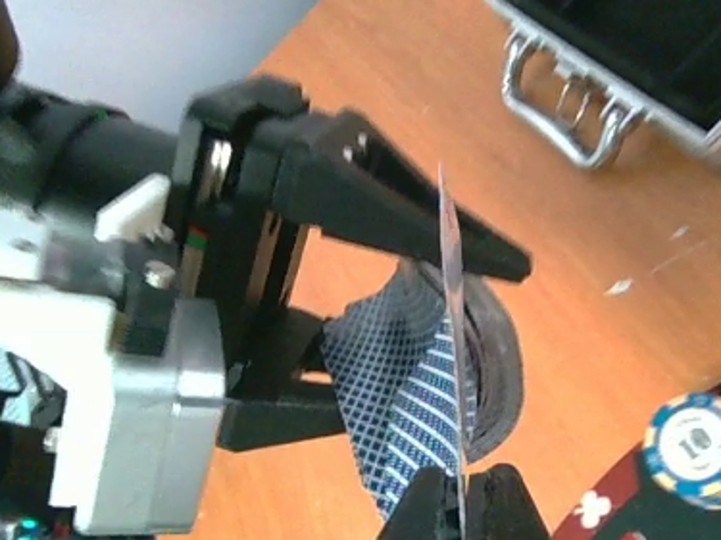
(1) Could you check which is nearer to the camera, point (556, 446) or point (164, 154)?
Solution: Point (164, 154)
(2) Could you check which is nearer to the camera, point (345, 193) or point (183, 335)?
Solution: Point (183, 335)
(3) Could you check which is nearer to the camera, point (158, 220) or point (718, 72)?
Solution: Point (158, 220)
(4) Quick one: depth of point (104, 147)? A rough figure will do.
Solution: 0.22 m
